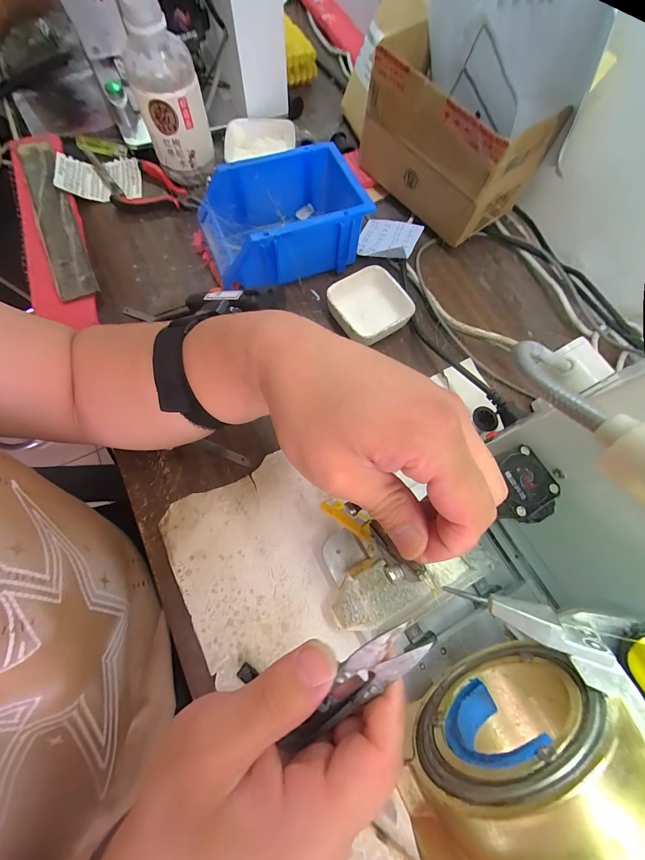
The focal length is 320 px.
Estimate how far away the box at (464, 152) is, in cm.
39.8
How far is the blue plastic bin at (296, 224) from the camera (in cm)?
38.6
